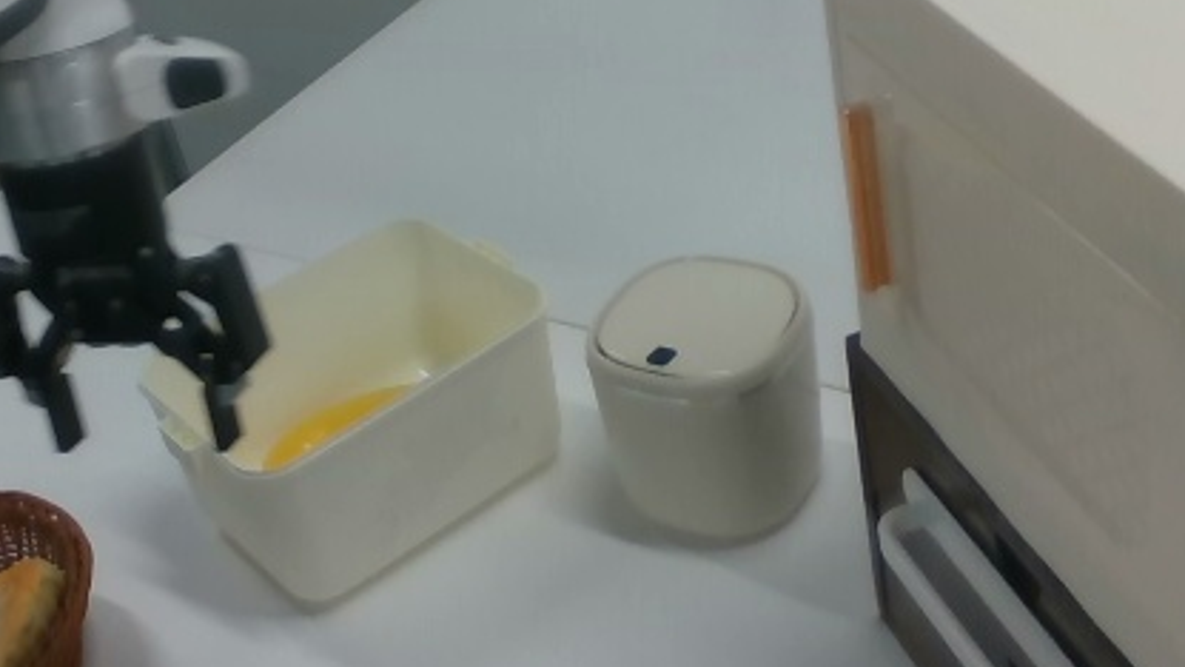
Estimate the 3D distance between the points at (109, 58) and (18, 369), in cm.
18.9
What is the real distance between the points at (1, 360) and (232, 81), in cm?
19.3
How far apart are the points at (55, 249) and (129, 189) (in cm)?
4.4
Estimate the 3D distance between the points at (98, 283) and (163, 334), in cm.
4.2
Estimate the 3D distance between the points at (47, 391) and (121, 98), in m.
0.175
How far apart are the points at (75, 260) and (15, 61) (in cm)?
10.0
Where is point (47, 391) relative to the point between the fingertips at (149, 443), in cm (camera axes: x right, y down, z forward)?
-5.2, -2.7, -0.4
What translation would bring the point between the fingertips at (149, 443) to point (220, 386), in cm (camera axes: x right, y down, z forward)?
4.1, -3.2, -3.8
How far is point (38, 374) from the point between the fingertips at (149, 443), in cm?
6.6
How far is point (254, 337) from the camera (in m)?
0.851
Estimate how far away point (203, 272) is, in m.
0.821
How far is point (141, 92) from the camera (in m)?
0.801
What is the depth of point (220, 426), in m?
0.858
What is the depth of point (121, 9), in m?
0.800
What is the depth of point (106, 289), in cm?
84.4
